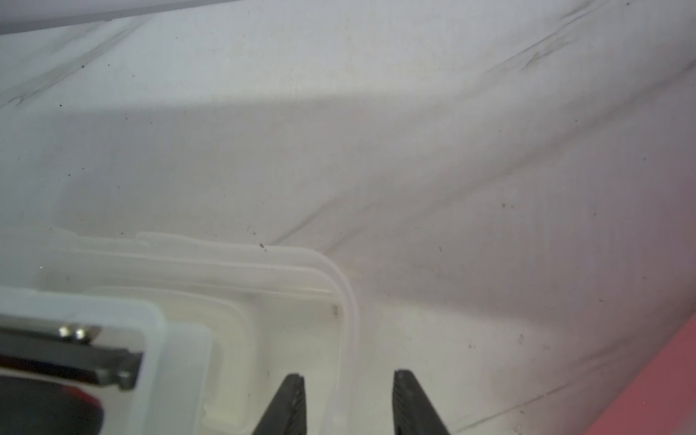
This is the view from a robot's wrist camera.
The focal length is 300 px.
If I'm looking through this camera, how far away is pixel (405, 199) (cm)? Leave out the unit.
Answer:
18.1
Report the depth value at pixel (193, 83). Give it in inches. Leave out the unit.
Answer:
9.5
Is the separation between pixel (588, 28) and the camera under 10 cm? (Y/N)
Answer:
N
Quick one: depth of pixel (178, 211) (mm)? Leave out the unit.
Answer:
215
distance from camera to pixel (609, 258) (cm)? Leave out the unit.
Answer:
15.0
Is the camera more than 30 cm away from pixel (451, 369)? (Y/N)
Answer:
N
